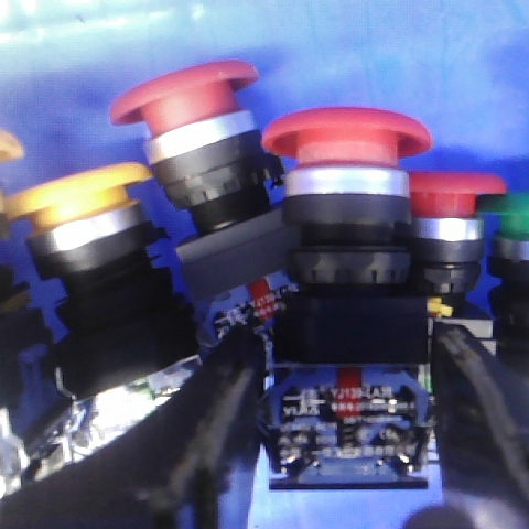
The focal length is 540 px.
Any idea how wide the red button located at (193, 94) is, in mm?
about 12 mm
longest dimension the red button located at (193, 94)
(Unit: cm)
about 3.6 cm
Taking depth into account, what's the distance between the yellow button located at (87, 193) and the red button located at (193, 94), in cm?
about 3.4 cm
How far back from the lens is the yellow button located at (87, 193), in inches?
about 5.0 in
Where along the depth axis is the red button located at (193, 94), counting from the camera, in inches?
about 5.1 in
